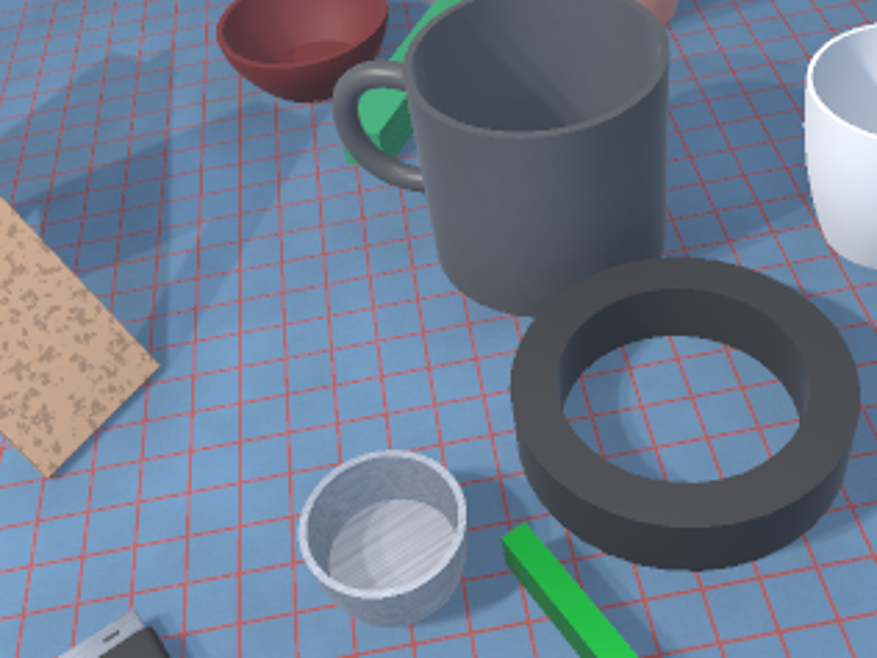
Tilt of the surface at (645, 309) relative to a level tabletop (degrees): 90 deg
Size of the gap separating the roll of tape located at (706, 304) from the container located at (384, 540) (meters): 0.024 m
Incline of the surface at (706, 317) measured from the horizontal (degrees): 90 deg
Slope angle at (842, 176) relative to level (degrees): 83 deg
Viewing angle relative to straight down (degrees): 42 deg
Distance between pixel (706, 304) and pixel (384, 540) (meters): 0.131 m
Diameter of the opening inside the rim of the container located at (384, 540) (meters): 0.044 m
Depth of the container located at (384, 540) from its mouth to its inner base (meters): 0.020 m
